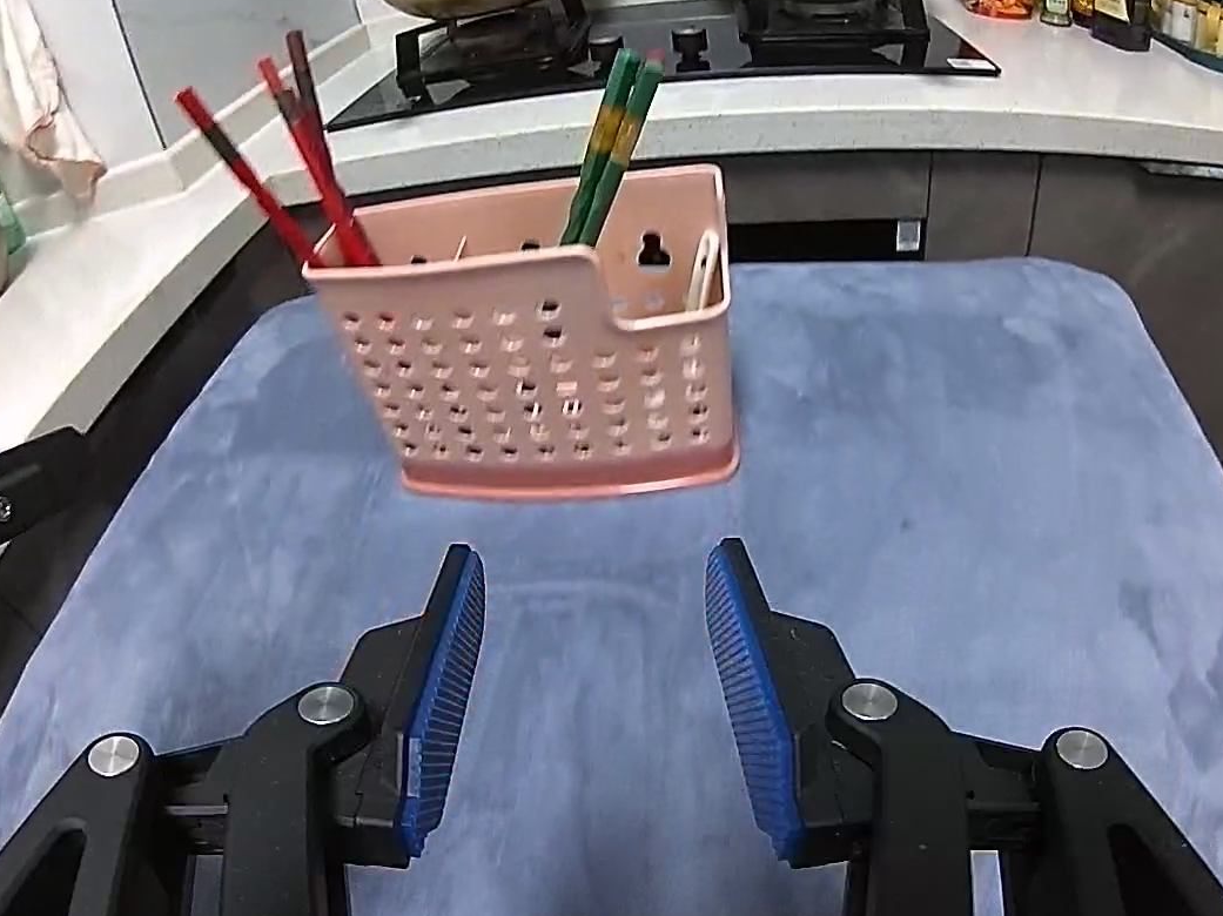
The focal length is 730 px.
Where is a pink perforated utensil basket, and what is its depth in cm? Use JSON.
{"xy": [521, 368], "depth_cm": 32.9}
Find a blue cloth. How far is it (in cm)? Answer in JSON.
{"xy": [978, 479], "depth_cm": 33.8}
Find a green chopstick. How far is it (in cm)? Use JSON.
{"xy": [625, 66], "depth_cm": 23.3}
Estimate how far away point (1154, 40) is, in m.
0.759
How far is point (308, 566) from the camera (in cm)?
37.0
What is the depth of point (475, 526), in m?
0.376
